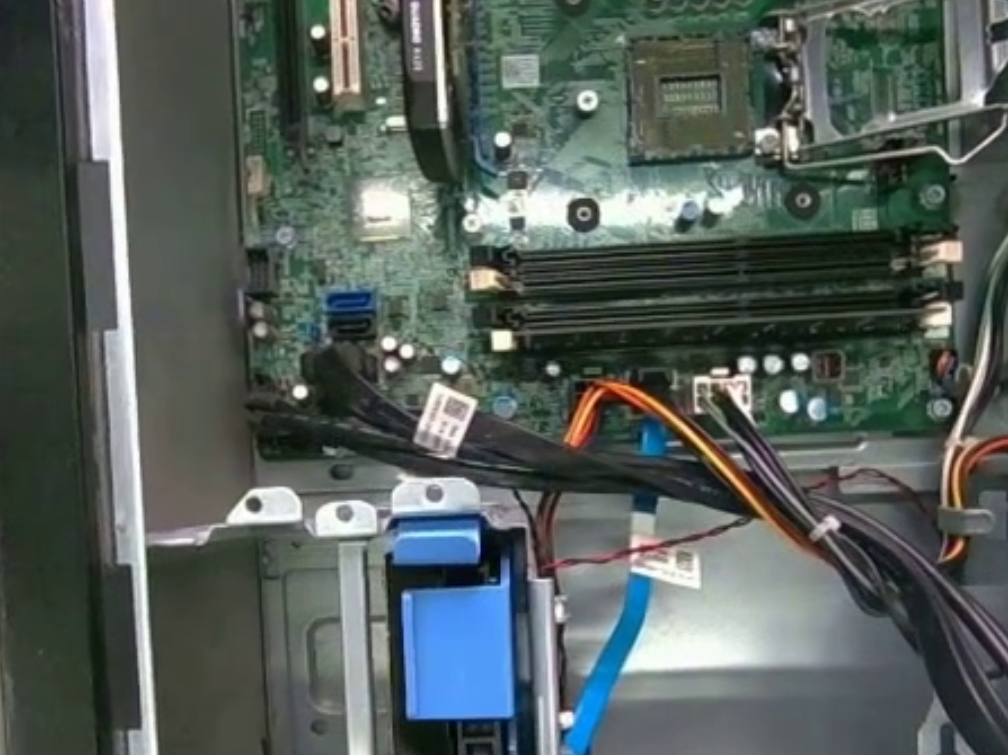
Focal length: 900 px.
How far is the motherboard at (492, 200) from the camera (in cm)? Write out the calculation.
Real size ≈ 24.5 cm
Endpoints: (246, 200), (950, 200)
Size in pixels = 950 − 246 = 704 px
Depth = focal length × real size ÷ size in pixels = 900 × 24.5 ÷ 704 = 31.3 cm
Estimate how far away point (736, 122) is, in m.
0.307
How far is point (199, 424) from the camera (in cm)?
25.9
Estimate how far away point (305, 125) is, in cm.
31.6
